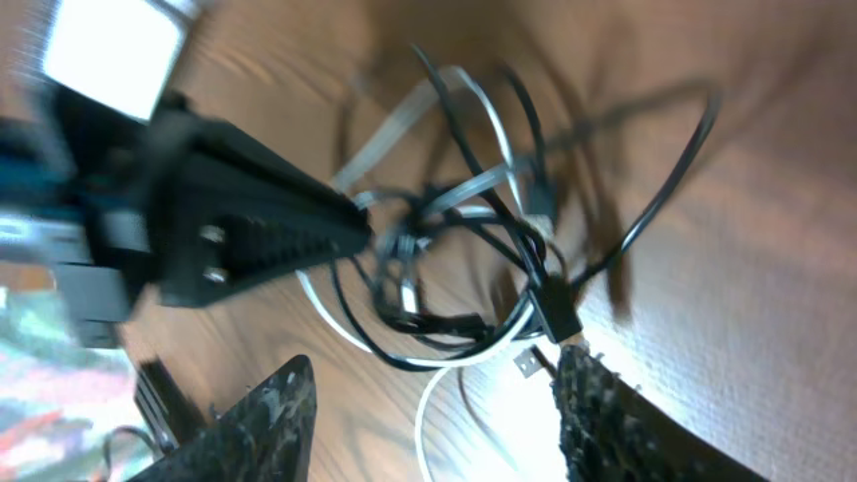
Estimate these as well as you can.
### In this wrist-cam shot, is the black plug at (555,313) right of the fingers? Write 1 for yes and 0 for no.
1

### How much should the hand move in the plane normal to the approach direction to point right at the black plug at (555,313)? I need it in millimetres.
Right: 53 mm and down: 31 mm.

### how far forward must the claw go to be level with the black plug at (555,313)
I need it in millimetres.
~79 mm.

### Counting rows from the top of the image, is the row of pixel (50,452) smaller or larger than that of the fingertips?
Larger.

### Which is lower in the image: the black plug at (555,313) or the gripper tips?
The gripper tips.

